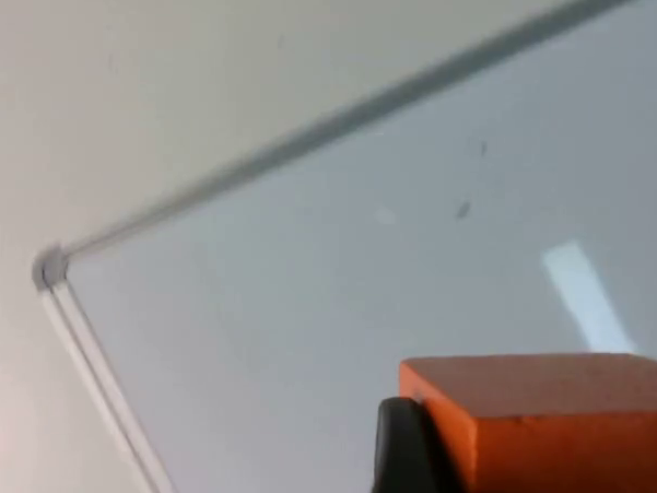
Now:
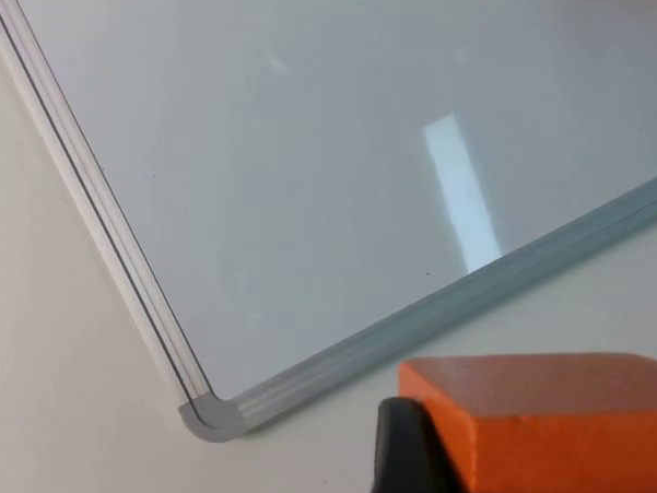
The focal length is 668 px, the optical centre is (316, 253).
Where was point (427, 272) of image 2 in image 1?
out of view
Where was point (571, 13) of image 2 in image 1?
out of view
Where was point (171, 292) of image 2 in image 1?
out of view
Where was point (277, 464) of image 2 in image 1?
out of view
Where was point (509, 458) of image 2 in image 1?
moved
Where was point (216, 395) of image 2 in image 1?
out of view
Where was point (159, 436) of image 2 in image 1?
out of view
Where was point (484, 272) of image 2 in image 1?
out of view
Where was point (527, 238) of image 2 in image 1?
out of view
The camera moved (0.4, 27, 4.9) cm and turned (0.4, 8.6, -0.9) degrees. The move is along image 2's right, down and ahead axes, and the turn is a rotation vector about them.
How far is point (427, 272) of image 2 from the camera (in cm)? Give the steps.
Match in image 1: out of view, so can't triangulate
Depth by eye ≈ 33.0 cm
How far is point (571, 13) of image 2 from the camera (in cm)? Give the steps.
Match in image 1: out of view, so can't triangulate
Depth by eye ≈ 34.9 cm
